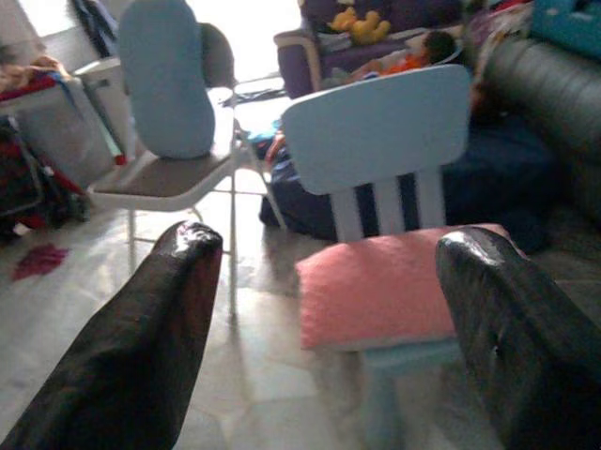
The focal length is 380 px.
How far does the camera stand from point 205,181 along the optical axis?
0.973 meters

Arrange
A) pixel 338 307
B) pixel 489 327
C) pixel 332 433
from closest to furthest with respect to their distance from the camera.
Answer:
pixel 489 327
pixel 338 307
pixel 332 433

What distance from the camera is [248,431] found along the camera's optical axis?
2.738 feet

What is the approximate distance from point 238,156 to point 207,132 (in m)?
0.105

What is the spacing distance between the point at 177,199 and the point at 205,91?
1.050 feet

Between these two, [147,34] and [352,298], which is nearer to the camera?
[352,298]

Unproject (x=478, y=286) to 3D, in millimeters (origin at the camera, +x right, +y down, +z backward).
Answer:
(37, 13, -81)

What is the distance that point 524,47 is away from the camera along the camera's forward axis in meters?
1.290

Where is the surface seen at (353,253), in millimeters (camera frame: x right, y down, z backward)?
(91, 56, -719)

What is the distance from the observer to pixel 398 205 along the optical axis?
76.7 cm

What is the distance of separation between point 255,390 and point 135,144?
80.7cm

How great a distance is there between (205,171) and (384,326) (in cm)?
64.5

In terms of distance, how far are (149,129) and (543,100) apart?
3.769ft

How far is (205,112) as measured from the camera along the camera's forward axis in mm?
1039

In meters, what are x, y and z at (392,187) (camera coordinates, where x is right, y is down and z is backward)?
(0.170, -0.072, -0.751)

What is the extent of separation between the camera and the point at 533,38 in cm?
129.0

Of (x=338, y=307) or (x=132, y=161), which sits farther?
(x=132, y=161)

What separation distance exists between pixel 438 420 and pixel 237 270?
0.711 meters

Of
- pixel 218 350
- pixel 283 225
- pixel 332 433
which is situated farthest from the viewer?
pixel 283 225

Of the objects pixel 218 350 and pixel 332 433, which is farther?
pixel 218 350

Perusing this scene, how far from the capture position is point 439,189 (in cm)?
77.5

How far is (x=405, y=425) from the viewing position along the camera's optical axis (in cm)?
79.1

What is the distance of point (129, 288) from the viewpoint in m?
0.072
